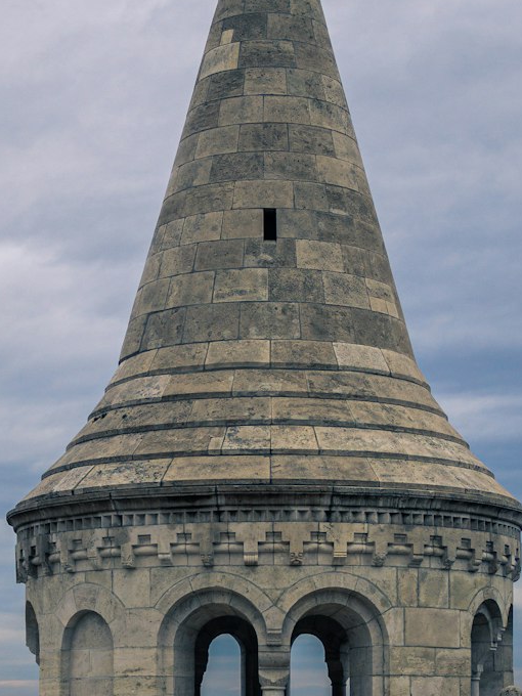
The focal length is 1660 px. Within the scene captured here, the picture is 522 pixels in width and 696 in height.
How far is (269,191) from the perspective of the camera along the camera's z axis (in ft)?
71.4

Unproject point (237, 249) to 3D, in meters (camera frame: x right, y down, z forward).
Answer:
(-0.29, -1.26, 21.44)

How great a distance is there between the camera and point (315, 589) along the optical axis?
62.9ft

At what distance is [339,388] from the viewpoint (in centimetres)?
2065

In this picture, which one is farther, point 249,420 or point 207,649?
point 207,649

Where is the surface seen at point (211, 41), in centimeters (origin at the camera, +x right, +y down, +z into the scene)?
(-69, -427, 2353)

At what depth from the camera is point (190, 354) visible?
21.0m

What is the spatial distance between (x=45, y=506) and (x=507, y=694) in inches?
240

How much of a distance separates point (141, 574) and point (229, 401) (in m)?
2.40

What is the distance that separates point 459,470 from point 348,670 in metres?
4.88

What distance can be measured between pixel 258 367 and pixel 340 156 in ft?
11.8

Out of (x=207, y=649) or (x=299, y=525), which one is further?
(x=207, y=649)

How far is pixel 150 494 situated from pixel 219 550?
104 centimetres

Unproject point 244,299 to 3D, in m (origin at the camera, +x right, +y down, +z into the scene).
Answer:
(-0.21, -0.61, 21.13)

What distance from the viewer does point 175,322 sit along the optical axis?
21428 mm

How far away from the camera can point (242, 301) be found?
69.3 feet

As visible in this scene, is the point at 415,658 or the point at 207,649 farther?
the point at 207,649

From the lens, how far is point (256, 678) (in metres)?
24.0

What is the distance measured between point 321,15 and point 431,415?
6070 millimetres

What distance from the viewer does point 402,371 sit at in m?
21.7

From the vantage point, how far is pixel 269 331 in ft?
68.6
